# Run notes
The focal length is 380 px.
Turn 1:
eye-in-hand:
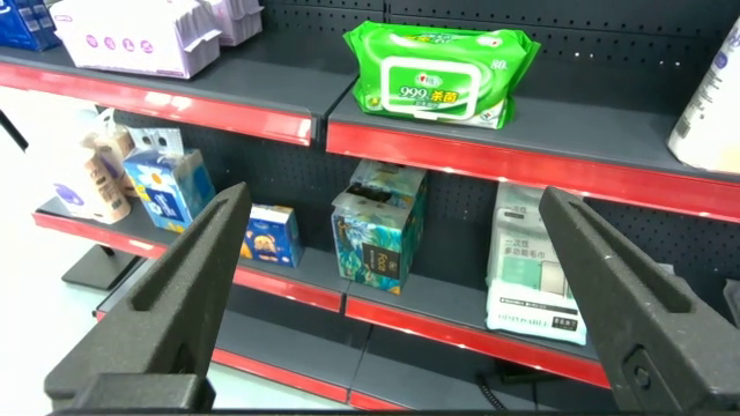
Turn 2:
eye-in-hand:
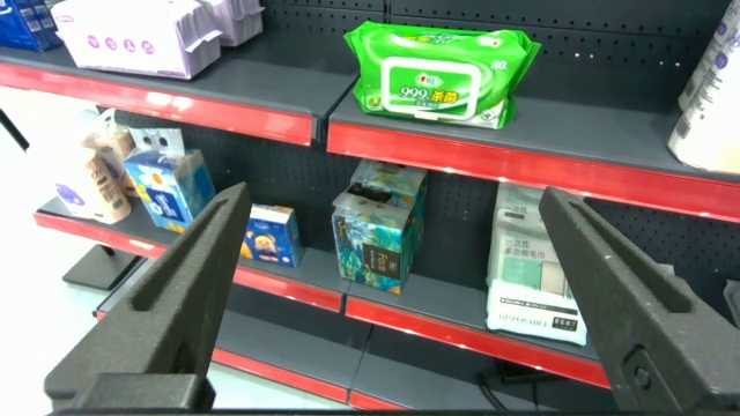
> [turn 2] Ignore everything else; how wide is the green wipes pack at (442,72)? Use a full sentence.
The width across the green wipes pack at (442,72) works out to 107 mm.
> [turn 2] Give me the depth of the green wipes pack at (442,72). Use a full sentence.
Seen from the camera, the green wipes pack at (442,72) lies at a depth of 430 mm.
